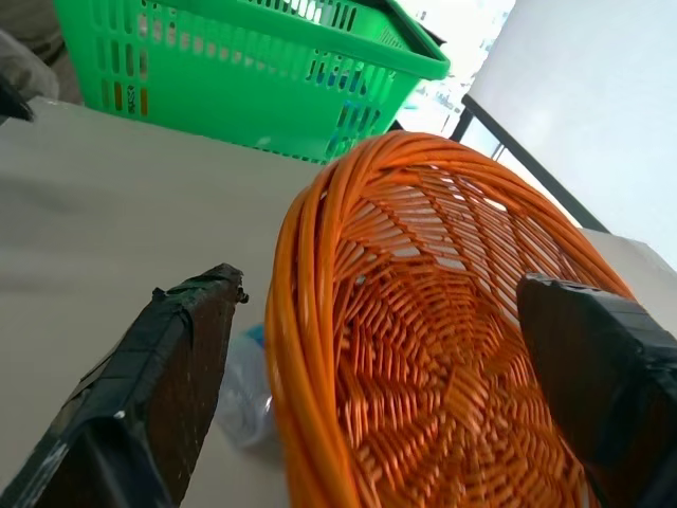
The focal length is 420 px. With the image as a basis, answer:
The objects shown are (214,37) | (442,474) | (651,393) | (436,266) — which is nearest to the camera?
(651,393)

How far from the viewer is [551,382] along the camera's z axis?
0.089 m

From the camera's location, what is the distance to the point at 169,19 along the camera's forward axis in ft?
1.068

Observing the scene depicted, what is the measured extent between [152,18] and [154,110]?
8.4 cm

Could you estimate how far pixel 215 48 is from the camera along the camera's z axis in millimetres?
345

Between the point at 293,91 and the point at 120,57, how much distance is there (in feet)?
0.486

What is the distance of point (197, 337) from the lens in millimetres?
75

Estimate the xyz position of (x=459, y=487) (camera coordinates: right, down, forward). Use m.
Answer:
(0.060, 0.111, 0.196)

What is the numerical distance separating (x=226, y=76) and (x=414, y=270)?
0.820 feet

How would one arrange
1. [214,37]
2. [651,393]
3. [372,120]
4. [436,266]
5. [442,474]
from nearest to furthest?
[651,393], [442,474], [436,266], [214,37], [372,120]

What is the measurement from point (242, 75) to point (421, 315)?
266 millimetres

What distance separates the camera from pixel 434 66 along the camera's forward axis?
0.375 meters

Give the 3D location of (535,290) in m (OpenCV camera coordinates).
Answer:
(0.048, 0.009, 0.098)

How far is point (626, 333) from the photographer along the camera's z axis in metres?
0.069

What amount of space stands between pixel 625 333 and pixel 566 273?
197mm

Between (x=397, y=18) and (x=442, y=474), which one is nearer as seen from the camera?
(x=442, y=474)

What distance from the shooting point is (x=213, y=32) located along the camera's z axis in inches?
13.22

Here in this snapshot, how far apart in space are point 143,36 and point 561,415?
0.380 m

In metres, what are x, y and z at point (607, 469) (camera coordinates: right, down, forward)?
(0.047, 0.037, 0.071)

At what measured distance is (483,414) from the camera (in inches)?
8.79

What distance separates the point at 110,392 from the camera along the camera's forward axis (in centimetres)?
5.7

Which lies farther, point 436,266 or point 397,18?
point 397,18

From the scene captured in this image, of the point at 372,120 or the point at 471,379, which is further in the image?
the point at 372,120
